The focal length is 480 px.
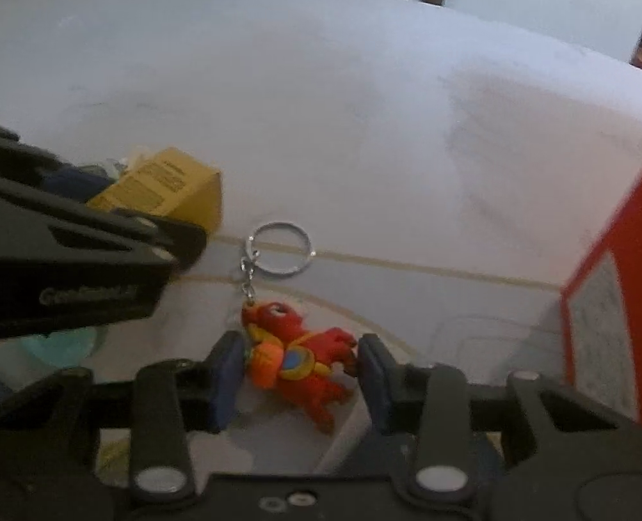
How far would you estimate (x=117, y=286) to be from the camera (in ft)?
0.36

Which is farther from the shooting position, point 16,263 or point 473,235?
point 473,235

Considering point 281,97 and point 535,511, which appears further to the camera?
point 281,97

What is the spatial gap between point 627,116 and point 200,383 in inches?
14.55

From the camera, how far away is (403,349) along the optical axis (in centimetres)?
18.3

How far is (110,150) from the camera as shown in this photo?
0.782 feet

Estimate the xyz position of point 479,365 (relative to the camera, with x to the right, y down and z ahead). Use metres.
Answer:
(0.063, 0.043, 0.181)

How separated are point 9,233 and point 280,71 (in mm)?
243

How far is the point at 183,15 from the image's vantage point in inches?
13.34

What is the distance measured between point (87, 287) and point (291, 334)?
6.5 centimetres

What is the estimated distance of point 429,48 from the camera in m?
0.33

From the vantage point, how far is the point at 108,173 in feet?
0.67

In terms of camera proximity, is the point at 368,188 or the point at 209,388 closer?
the point at 209,388

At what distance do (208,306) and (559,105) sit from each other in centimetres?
27.9

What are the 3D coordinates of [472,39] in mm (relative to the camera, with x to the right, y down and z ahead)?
(127, -180, 348)

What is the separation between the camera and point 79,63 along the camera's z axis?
0.29 m

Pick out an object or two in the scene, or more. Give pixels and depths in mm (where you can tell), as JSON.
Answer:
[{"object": "metal ring", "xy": [282, 246]}, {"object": "red rubbery dragon charm", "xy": [297, 360], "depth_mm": 138}]

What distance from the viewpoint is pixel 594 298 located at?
0.17 m
